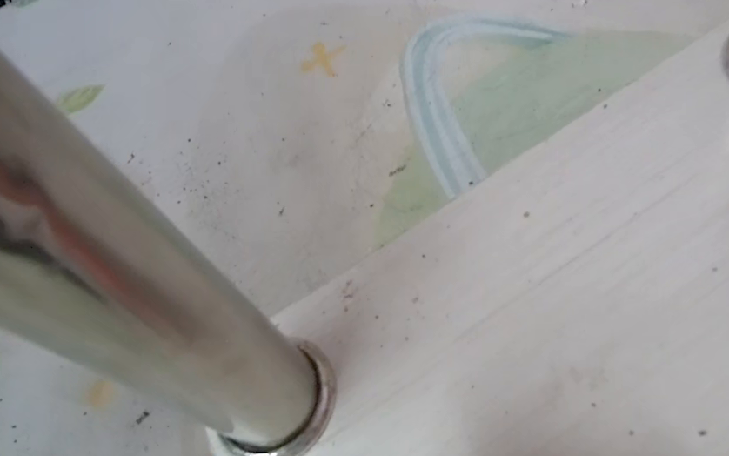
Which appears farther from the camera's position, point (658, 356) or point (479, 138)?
point (479, 138)

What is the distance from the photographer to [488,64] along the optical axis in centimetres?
27.5

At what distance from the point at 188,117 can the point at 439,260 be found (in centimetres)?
20.4

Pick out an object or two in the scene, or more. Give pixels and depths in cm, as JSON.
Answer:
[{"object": "metal leg", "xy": [30, 218], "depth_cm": 8.4}]

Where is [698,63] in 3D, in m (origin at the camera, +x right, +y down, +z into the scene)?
(0.094, -0.043, 0.159)

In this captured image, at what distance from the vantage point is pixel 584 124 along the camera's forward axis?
16.1cm

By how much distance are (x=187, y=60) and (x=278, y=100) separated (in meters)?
0.07

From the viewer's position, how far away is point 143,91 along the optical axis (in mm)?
342

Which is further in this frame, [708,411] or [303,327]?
[303,327]

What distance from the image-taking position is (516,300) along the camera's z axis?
0.459ft

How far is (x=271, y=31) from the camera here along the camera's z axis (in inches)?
13.19

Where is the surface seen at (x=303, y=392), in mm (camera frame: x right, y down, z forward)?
(-13, 36, 137)

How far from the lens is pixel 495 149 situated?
250mm

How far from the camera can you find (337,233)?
0.836ft

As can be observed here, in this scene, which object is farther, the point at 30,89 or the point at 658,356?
the point at 658,356

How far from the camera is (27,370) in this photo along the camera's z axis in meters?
0.27

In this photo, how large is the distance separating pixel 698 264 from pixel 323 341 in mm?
95

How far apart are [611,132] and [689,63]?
3.1cm
